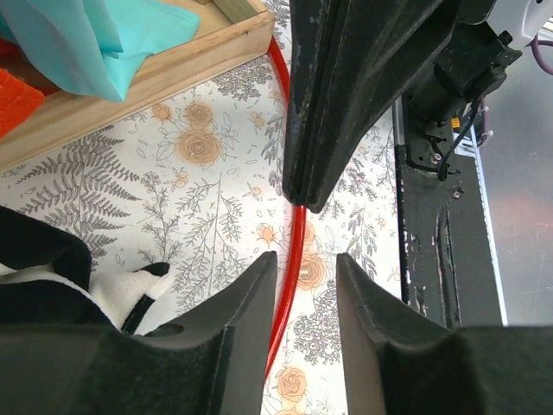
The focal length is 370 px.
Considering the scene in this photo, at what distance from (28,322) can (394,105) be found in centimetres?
45.4

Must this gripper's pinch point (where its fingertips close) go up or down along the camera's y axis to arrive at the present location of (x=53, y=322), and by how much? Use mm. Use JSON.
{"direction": "down", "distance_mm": 52}

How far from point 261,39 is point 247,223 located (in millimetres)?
226

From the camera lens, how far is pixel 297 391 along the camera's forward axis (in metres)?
0.328

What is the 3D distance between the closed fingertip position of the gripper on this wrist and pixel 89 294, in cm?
21.0

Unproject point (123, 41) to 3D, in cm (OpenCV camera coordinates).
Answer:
(-16.1, -17.7, 41.2)

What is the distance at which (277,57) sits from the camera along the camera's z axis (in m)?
0.470

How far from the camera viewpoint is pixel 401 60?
0.115 m

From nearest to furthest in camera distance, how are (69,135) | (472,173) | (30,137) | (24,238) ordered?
(24,238) → (30,137) → (69,135) → (472,173)

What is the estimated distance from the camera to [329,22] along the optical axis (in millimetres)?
82

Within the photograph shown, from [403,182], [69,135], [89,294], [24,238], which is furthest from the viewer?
[403,182]

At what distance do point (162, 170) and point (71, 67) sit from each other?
134 mm

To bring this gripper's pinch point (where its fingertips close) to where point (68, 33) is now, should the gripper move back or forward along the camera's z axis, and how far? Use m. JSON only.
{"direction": "forward", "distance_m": 0.075}

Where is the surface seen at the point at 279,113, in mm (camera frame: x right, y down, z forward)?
(5, -112, 447)

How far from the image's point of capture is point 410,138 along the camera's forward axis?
466 millimetres

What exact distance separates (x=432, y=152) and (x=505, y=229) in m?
0.137

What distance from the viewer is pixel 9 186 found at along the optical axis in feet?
1.136

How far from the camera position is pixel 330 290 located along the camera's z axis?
0.372m

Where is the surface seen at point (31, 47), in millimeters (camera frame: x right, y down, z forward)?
(-164, -108, 266)

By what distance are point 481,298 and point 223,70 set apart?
15.76 inches

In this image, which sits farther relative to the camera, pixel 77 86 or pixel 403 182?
pixel 403 182

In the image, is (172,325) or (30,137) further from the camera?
(30,137)

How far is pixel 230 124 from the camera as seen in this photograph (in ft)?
1.395

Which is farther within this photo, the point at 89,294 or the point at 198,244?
the point at 198,244

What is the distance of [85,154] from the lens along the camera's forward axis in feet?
1.225

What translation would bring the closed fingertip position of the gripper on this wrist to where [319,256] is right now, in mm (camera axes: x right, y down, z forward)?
(33, 30, 236)

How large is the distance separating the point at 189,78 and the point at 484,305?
0.416m
